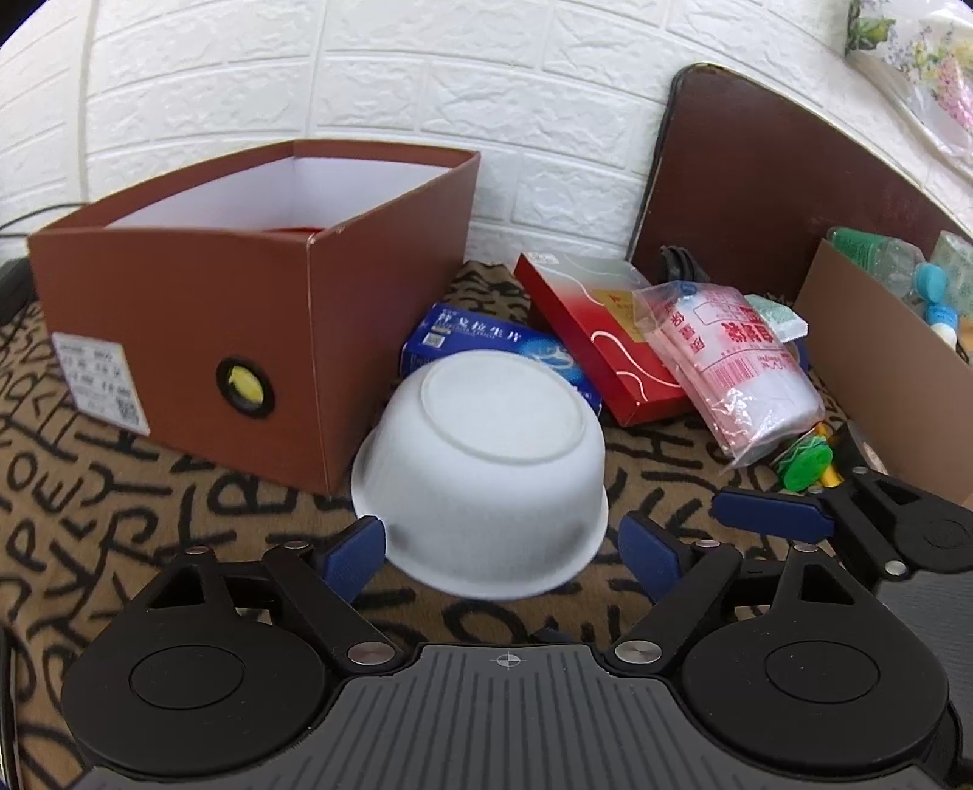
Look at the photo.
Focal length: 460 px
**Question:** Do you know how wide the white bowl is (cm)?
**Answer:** 10.3

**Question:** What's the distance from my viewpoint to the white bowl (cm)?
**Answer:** 14.8

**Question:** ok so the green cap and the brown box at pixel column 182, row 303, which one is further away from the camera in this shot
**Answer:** green cap

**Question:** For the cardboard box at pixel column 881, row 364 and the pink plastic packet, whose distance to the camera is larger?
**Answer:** cardboard box

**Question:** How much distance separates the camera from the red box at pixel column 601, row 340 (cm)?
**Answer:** 24.2

